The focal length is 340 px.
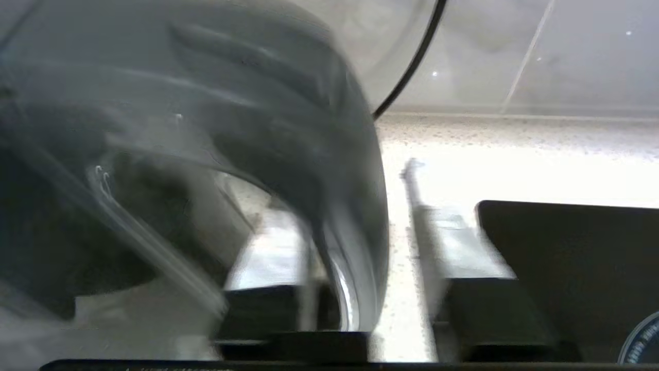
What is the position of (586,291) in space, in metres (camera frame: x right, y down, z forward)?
(0.201, 0.079, 0.261)

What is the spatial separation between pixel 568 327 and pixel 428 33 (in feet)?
0.811

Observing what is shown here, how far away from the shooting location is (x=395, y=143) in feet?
1.156

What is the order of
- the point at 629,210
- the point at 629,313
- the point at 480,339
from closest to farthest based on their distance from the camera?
the point at 480,339 < the point at 629,313 < the point at 629,210

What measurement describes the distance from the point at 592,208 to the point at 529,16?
0.180 metres

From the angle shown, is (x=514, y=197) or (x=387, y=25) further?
(x=514, y=197)

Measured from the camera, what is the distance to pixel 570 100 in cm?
30.4

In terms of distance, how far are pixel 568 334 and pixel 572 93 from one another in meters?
0.204

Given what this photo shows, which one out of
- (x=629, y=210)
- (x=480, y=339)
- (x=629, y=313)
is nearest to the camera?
(x=480, y=339)

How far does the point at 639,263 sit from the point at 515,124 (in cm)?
15.3

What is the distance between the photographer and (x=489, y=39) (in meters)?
0.267

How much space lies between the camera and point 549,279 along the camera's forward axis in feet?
0.879

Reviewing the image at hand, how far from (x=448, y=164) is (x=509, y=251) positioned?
104mm

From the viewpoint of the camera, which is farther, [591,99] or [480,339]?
[591,99]

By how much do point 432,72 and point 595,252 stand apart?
0.672 ft

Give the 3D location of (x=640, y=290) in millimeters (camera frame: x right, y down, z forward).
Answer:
(242, 78, 259)

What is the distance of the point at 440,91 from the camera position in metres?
0.309

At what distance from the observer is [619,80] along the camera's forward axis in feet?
0.931

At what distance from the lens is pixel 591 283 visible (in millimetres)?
264

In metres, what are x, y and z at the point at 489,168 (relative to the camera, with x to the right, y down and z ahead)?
(0.160, -0.021, 0.334)

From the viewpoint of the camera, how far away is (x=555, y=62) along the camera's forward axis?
277mm

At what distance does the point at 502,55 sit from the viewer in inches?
10.90

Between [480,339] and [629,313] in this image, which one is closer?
[480,339]
